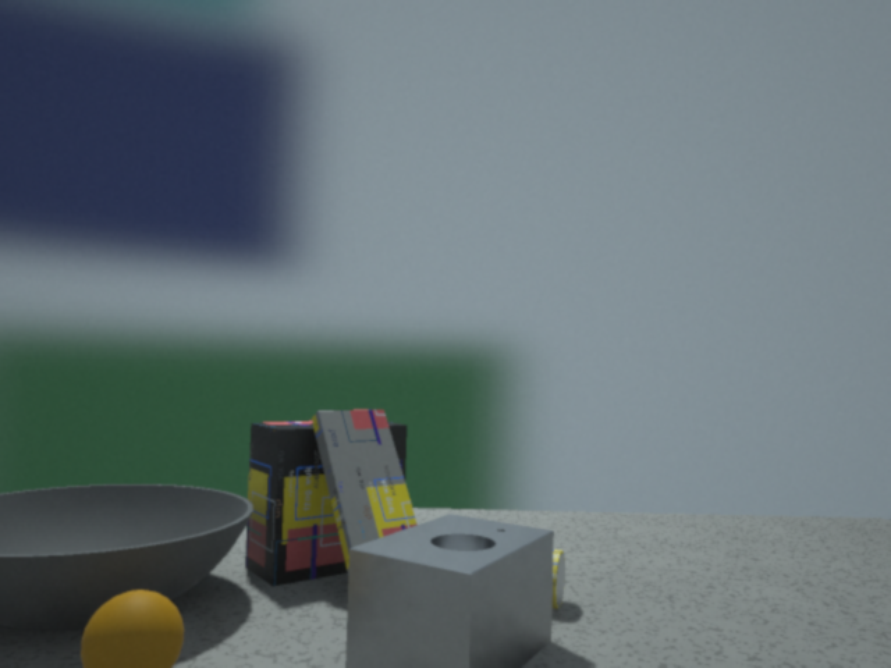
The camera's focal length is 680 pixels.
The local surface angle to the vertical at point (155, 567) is 28°.
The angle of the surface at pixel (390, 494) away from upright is 33°.
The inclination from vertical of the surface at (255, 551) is 0°.
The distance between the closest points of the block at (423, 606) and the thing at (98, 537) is 8.7 cm.
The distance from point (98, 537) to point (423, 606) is 27.3 cm.
